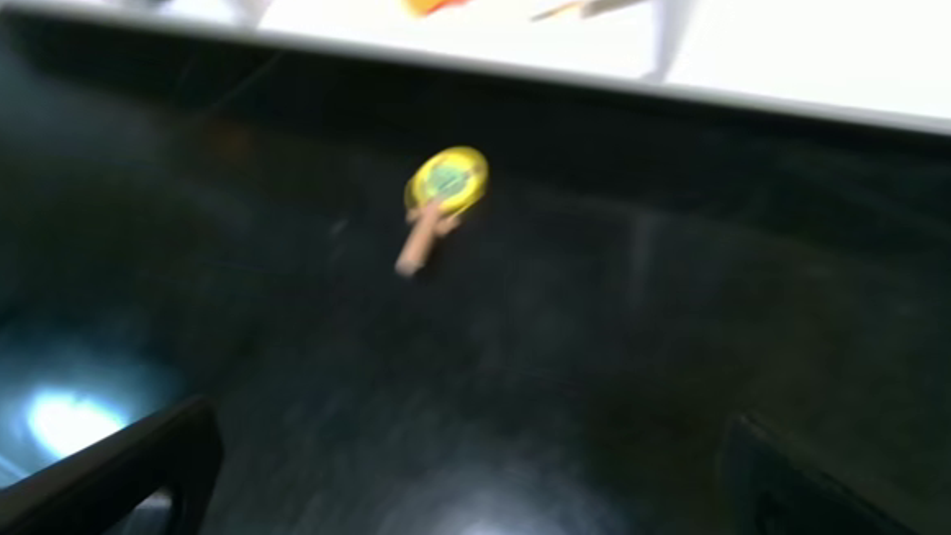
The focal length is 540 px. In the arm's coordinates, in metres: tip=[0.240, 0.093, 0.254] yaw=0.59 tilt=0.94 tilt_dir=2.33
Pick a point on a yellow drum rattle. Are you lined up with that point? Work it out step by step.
Yellow drum rattle: at (449, 182)
Spot straight below the gripper: (571, 467)
Error right in the image ≈ -0.081 m
Error up in the image ≈ 0.200 m
Image right, in the arm's axes = (cos(yaw), sin(yaw)) = (cos(0.59), sin(0.59)) = (0.831, 0.556)
Image up, in the arm's axes = (-sin(yaw), cos(yaw)) = (-0.556, 0.831)
Move = error right × image right + error up × image up = -0.081 × (0.831, 0.556) + 0.200 × (-0.556, 0.831) = (-0.179, 0.121) m
Target = tip + move = (0.240, 0.093) + (-0.179, 0.121) = (0.061, 0.214) m
Distance to move = √((-0.179)² + 0.121²) = 0.216 m
Lined up (within 0.02 m)? 0.216 ≥ 0.02, so no
